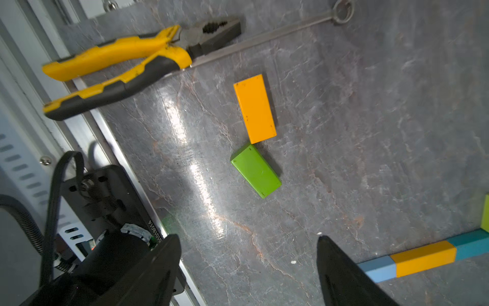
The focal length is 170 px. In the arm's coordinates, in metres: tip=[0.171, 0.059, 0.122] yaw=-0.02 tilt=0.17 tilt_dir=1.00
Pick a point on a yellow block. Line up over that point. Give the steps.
Yellow block: pixel (250, 90)
Where the gripper would land: (238, 166)
Offset right in the picture ≈ 0.013 m
Offset up in the picture ≈ 0.075 m
Picture right, in the arm's axes = (cos(yaw), sin(yaw)) = (cos(-0.02), sin(-0.02)) = (1.000, -0.020)
Picture up, in the arm's axes = (-sin(yaw), cos(yaw)) = (0.020, 1.000)
Move = offset right · picture right + offset up · picture up = 0.013 · (1.000, -0.020) + 0.075 · (0.020, 1.000) = (0.014, 0.075) m
Target = tip + move = (0.171, 0.059) + (0.014, 0.075) = (0.185, 0.134) m
Length of the move = √(0.014² + 0.075²) = 0.076 m
Lined up already (within 0.02 m)? 0.076 ≥ 0.02, so no
